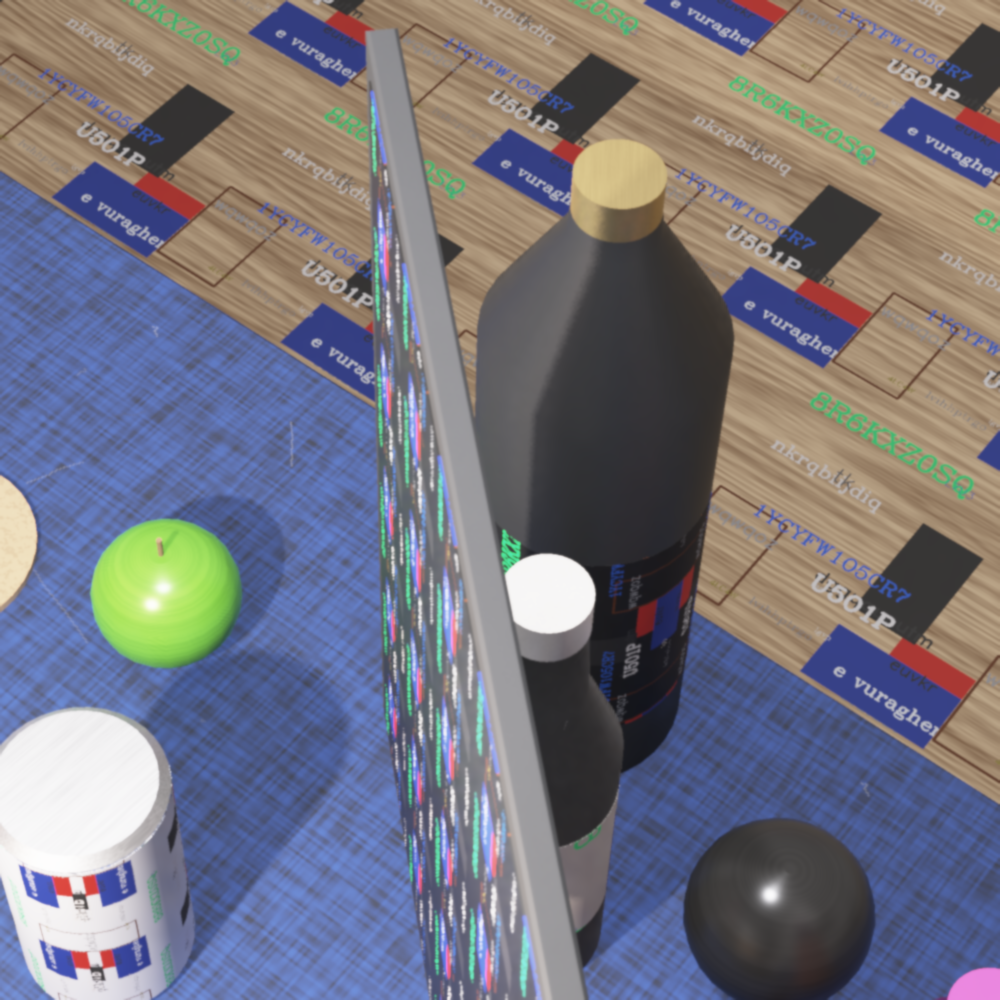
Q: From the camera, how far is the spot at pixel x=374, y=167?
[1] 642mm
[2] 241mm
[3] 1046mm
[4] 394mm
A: [1]
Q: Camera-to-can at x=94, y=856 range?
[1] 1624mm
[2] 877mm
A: [2]
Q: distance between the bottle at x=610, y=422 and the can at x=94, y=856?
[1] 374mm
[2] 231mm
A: [2]
